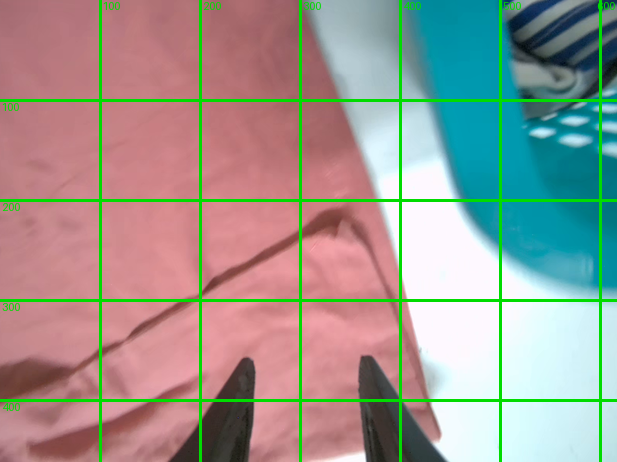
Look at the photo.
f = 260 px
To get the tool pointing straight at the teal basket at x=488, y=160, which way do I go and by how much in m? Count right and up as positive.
0.034, 0.077
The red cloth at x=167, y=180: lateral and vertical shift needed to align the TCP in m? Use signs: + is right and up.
-0.084, 0.038
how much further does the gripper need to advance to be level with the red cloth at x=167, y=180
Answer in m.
0.096
